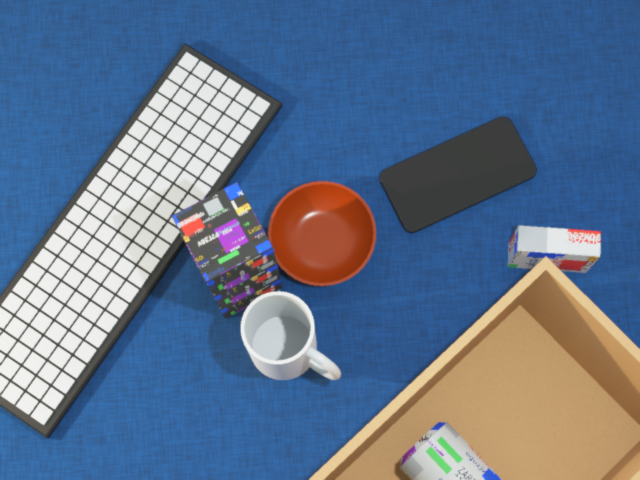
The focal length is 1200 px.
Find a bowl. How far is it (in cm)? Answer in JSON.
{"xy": [322, 233], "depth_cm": 128.5}
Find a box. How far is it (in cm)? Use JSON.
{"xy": [554, 246], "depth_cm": 120.3}
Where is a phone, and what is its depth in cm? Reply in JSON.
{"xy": [457, 174], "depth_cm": 129.4}
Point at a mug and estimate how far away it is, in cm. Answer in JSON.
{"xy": [283, 338], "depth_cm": 125.8}
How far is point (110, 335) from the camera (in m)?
1.25
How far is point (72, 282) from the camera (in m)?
1.26
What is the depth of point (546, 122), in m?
1.31
